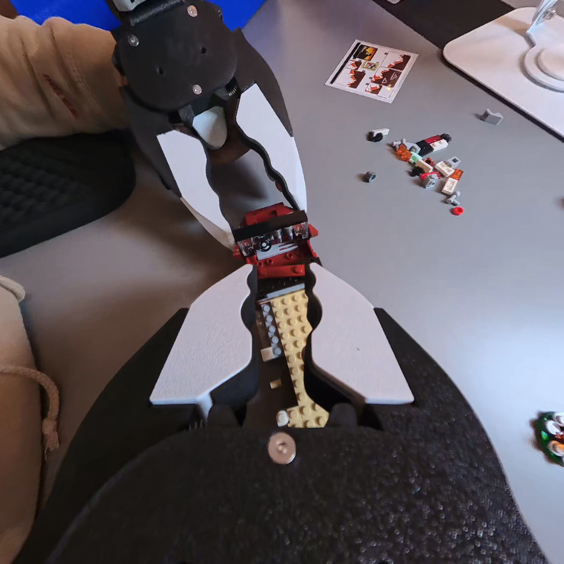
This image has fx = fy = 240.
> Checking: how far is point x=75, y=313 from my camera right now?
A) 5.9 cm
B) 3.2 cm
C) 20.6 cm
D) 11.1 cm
C) 20.6 cm
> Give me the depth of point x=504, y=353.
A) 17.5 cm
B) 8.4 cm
A) 17.5 cm
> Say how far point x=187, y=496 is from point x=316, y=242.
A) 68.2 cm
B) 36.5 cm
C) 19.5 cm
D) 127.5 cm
C) 19.5 cm
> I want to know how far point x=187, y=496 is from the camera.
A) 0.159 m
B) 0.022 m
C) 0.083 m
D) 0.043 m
D) 0.043 m
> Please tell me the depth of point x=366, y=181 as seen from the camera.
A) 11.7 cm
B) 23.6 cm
B) 23.6 cm
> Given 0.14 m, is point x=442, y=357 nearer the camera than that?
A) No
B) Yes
A) No
